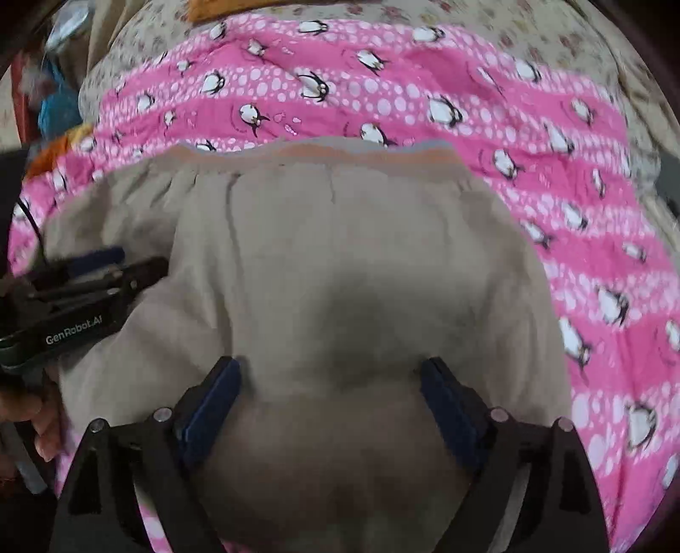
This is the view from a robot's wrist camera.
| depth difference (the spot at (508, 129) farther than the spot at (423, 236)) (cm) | 11.0 |
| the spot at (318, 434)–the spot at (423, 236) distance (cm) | 10.9 |
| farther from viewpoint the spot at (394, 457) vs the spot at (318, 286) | spot at (318, 286) |
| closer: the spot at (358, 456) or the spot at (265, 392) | spot at (358, 456) |
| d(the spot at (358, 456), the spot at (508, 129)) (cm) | 40.2 |
